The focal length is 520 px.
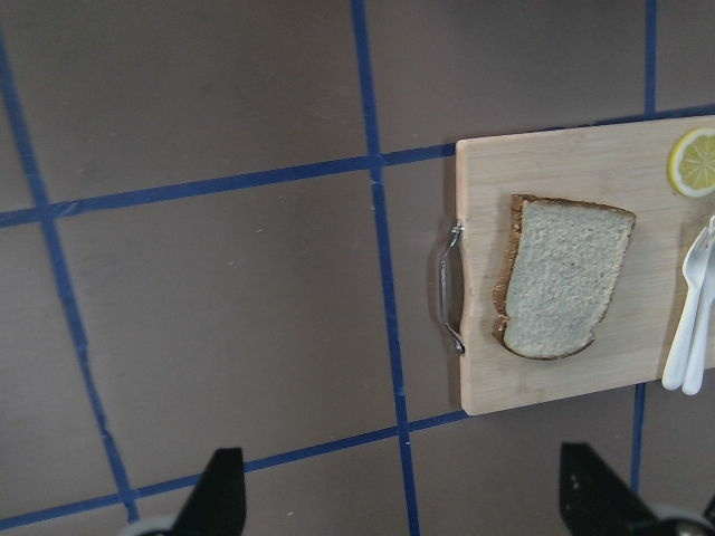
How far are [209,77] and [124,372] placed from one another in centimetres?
22.8

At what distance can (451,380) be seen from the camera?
18.03 inches

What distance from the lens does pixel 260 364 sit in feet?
1.371

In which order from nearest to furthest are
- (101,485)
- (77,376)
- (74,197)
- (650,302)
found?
(74,197), (77,376), (101,485), (650,302)

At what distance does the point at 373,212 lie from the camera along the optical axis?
15.86 inches

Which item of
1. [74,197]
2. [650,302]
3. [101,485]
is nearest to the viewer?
[74,197]

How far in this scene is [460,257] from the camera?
428 mm

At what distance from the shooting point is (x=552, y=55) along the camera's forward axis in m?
0.398

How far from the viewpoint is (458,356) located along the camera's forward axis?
452 millimetres

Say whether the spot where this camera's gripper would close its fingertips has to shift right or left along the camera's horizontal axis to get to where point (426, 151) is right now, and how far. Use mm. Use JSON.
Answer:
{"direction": "right", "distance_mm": 39}

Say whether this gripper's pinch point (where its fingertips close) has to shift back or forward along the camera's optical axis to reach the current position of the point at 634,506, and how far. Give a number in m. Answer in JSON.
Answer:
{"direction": "back", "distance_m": 0.049}

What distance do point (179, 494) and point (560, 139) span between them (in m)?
0.425

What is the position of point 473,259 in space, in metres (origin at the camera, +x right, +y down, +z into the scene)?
(0.092, -0.007, 0.420)

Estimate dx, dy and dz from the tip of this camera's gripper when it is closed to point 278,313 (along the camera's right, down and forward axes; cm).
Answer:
(-7.6, -2.2, 25.0)

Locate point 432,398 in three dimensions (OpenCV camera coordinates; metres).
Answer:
(0.064, 0.115, 0.459)

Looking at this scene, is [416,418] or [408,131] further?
[416,418]

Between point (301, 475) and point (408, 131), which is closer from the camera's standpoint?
point (408, 131)

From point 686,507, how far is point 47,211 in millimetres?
678

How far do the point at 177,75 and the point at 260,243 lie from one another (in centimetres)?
12.9

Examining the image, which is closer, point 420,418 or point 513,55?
point 513,55

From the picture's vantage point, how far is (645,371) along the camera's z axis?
19.18 inches

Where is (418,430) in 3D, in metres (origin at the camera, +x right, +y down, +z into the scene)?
(0.052, 0.145, 0.465)

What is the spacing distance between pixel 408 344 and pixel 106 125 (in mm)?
281

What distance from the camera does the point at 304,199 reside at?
39.0 cm

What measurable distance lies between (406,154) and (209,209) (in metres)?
0.152

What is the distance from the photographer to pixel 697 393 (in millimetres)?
520

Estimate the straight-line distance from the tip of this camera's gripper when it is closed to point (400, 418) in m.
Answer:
0.308
